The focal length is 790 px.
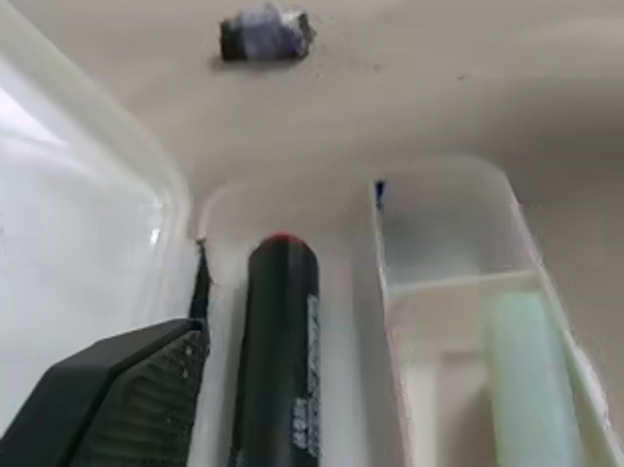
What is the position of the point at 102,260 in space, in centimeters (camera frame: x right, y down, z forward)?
(-4.8, 0.7, 19.0)

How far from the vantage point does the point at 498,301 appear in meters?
0.168

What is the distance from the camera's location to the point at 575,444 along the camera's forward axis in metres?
0.132

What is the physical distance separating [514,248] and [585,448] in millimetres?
67

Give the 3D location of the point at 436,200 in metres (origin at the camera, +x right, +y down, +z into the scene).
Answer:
(0.037, -0.010, 0.230)

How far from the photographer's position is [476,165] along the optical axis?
22.6 centimetres

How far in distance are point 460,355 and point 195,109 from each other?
167mm

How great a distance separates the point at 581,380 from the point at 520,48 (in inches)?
8.23

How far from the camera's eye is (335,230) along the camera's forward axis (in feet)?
0.749

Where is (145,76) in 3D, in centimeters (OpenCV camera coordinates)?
(-6.7, -6.5, 34.1)

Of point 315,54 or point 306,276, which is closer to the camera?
point 306,276

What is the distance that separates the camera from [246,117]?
30.1cm

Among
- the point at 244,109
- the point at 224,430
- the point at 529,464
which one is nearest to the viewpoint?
the point at 529,464

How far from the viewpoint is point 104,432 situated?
72mm

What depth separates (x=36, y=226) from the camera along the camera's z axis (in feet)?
0.582

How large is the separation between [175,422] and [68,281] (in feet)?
0.303

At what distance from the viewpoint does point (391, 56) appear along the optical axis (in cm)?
33.4

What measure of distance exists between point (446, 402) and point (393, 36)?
21.6 cm

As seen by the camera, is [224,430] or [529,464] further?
[224,430]

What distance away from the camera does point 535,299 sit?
0.165 meters

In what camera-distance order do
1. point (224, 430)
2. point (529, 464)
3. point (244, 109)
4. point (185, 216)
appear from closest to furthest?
point (529, 464), point (224, 430), point (185, 216), point (244, 109)

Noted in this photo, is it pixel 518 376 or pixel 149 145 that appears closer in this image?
pixel 518 376

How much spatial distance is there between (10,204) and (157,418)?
103mm
